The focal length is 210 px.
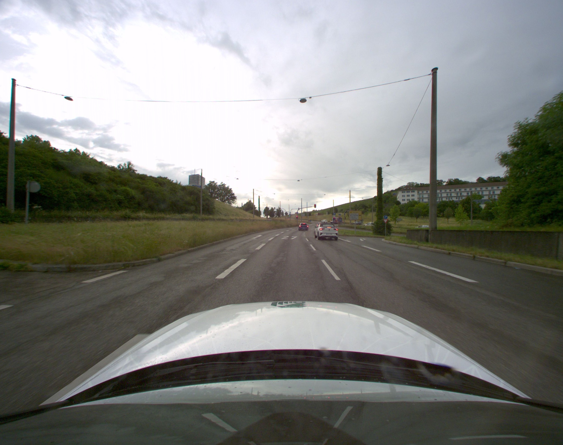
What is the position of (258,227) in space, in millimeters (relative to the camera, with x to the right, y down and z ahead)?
(-3927, 920, 30198)

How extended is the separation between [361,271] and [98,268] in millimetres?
8345

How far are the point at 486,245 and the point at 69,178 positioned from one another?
119 feet

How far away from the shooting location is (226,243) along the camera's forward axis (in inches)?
597

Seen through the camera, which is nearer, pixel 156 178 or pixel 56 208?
pixel 56 208

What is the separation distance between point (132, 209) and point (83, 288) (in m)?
31.5

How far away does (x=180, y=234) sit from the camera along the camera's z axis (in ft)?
37.3

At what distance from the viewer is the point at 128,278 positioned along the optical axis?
5.87m

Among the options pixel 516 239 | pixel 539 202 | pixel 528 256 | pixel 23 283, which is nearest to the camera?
pixel 23 283

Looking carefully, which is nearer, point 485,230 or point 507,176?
point 485,230

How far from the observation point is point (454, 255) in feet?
33.4

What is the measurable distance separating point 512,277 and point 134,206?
126 feet

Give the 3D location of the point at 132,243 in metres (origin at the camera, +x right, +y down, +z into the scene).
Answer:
(-6.24, 0.87, 8.60)

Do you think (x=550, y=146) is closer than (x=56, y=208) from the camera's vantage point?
Yes

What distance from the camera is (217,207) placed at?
64.1 metres

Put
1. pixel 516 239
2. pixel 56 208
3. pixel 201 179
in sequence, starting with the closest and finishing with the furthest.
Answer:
pixel 516 239
pixel 56 208
pixel 201 179

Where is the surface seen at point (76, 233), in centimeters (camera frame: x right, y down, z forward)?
(-864, 48, 873)

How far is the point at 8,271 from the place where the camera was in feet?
19.6

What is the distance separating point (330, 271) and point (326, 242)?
10044mm

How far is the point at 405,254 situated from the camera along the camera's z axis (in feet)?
34.3

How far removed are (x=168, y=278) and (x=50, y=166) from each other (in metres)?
30.2

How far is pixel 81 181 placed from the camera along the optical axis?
2522cm

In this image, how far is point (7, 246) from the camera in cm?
673
